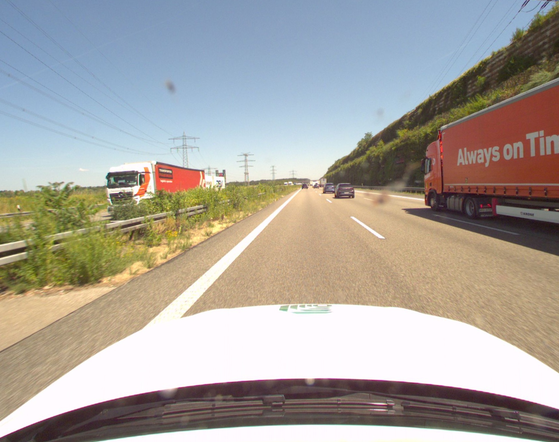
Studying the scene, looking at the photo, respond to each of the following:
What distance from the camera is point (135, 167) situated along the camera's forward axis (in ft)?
80.2

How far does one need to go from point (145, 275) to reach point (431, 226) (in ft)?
28.9

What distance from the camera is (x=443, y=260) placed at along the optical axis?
609 cm

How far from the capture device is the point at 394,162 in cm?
5904

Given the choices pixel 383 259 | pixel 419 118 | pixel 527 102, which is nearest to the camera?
pixel 383 259

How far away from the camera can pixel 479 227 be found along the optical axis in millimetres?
9988

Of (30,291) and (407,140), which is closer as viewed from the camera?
(30,291)

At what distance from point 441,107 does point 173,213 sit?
5375cm

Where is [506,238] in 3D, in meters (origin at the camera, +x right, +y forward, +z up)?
(5.83, 8.06, -0.44)

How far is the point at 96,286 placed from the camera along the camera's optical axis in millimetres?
5412

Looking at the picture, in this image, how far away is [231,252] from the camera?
24.7 feet

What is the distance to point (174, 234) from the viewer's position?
8.89 metres

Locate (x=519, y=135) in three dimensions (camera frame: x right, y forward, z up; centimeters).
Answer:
(722, 906, 251)

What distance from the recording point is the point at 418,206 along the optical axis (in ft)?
61.8

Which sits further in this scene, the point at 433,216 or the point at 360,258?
the point at 433,216

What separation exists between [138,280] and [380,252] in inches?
185

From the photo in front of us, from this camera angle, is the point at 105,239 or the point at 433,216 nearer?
the point at 105,239

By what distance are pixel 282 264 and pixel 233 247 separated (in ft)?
7.05

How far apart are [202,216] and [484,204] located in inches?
450

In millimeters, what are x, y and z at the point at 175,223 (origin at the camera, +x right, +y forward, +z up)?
(-3134, 10200, -27)

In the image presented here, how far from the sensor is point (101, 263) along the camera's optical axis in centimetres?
543

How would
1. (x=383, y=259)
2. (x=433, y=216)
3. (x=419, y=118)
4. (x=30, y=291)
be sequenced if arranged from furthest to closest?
(x=419, y=118) > (x=433, y=216) > (x=383, y=259) > (x=30, y=291)

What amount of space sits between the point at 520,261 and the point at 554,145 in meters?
4.28
